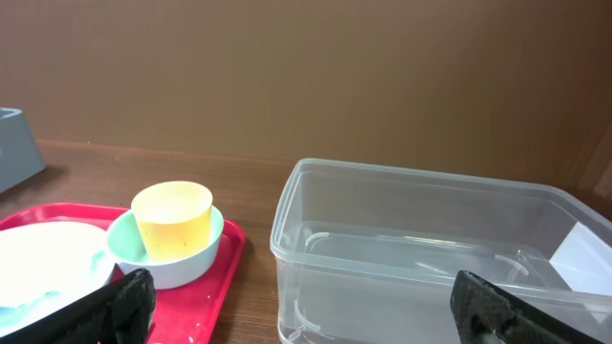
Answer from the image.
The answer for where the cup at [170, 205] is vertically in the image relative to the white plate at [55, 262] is up.
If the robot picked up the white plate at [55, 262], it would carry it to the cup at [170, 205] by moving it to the right in the frame.
